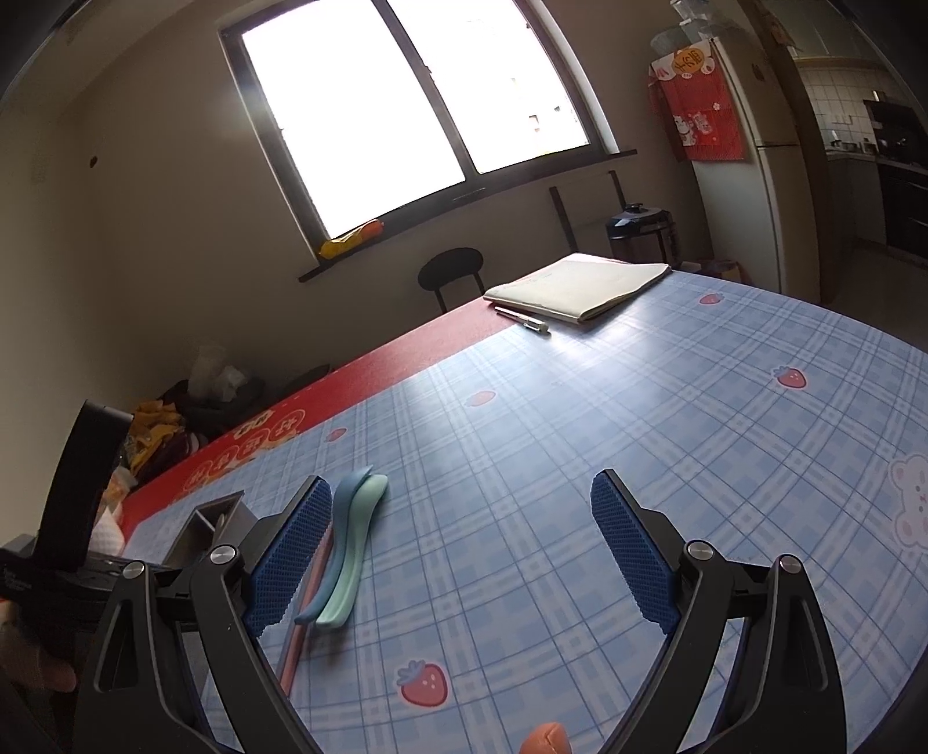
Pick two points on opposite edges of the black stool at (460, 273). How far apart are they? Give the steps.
Physical span: about 22.3 cm
Endpoints: (428, 291), (483, 262)
Span in pixels = sqrt((483 - 428)^2 + (291 - 262)^2) = 62 px
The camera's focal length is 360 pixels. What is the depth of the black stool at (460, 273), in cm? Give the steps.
Distance = focal length * physical span / span in pixels = 360 * 22.3 / 62 = 129.5 cm
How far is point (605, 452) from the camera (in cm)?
21.3
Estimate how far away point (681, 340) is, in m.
0.27
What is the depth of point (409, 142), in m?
1.23
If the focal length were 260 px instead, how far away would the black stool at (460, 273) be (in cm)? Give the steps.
Distance = focal length * physical span / span in pixels = 260 * 22.3 / 62 = 93.5 cm
